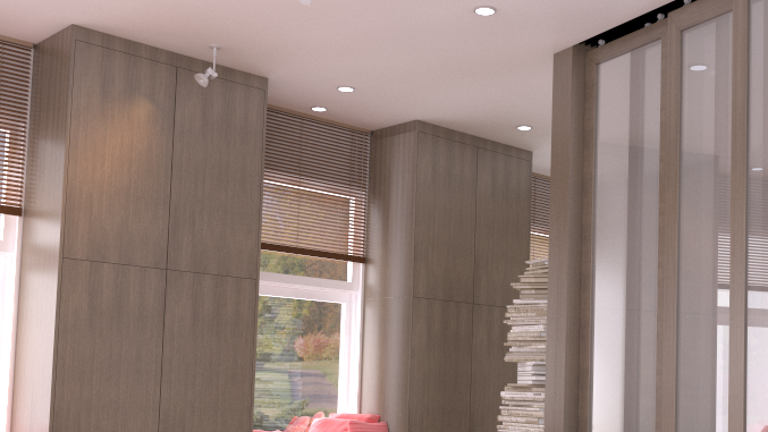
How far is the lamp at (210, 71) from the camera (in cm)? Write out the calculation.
Edges: (219, 47), (198, 83)
Real span ~ 27.1 cm
Span in the image = sqrt((219 - 198)**2 + (83 - 47)**2) = 42 px
Focal length ~ 1010 px
Depth = focal length * real span / span in the image = 1010 * 27.1 / 42 = 651.7 cm
